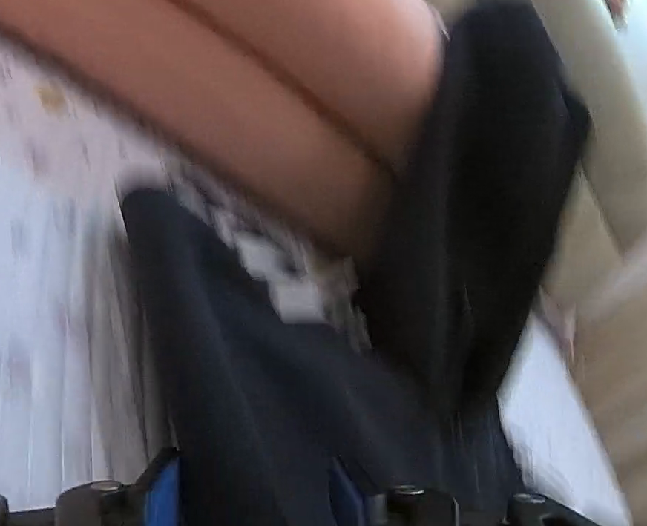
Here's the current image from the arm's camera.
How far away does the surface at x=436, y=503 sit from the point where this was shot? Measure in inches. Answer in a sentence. The surface at x=436, y=503 lies at roughly 3.7 inches from the camera.
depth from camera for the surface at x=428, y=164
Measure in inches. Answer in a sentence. The surface at x=428, y=164 is at a depth of 13.9 inches.
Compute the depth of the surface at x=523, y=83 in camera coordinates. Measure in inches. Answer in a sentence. The surface at x=523, y=83 has a depth from the camera of 14.3 inches.
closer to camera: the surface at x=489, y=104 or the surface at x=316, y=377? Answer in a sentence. Looking at the surface at x=489, y=104 and the surface at x=316, y=377, what sits nearer the lens is the surface at x=316, y=377.
